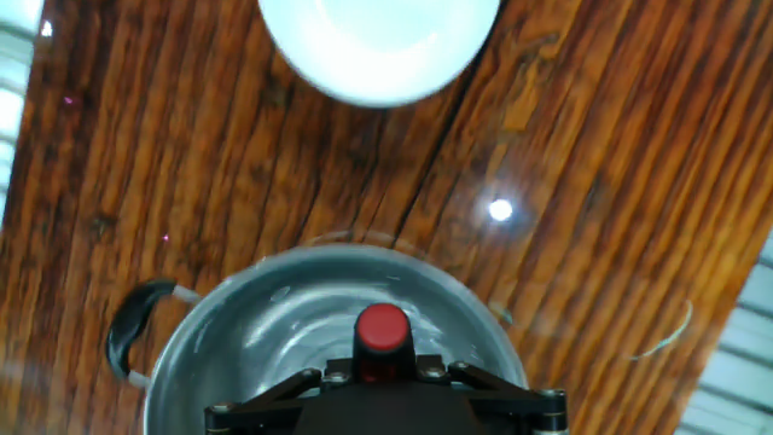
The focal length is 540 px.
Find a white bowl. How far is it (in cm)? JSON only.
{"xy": [379, 50], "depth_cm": 41.0}
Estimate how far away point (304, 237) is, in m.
0.45
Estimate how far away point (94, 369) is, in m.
0.47
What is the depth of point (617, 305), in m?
0.47
